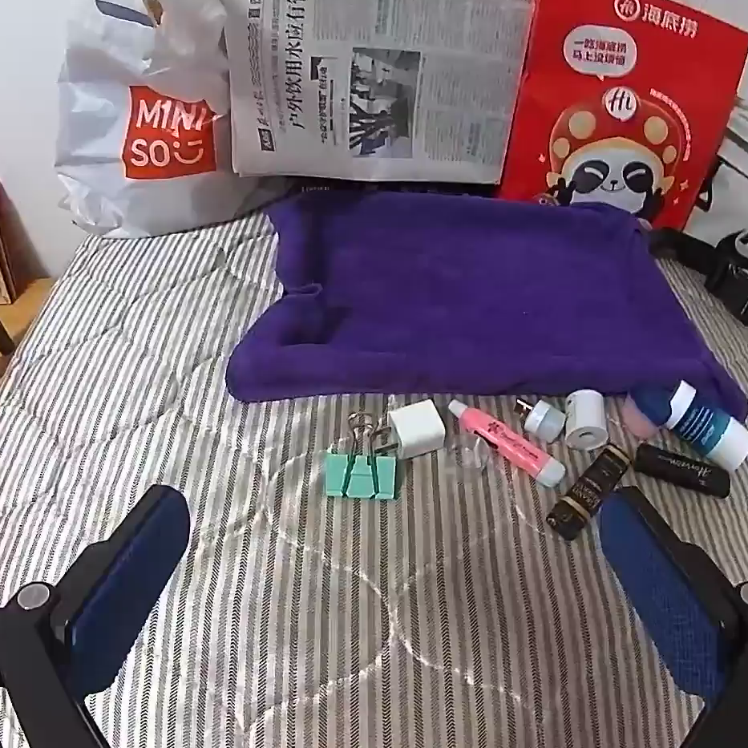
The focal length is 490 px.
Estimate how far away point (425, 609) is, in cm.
24.0
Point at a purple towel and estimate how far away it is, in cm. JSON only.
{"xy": [406, 293], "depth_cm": 40.3}
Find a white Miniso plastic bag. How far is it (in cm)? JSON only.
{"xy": [143, 138], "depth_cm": 35.4}
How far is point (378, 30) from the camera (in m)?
0.364
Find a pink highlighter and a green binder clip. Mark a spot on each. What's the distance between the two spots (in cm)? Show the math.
Pink highlighter: pixel (548, 471), depth ≈ 29.4 cm
Green binder clip: pixel (361, 474), depth ≈ 28.3 cm
Difference in the image plane ≈ 11.6 cm
Depth difference = 29.4 - 28.3 = 1.1 cm
Straight-line distance = sqrt(difference in the image plane^2 + depth difference^2) = sqrt(11.6^2 + 1.1^2) = 11.7 cm
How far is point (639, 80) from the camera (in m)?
0.377
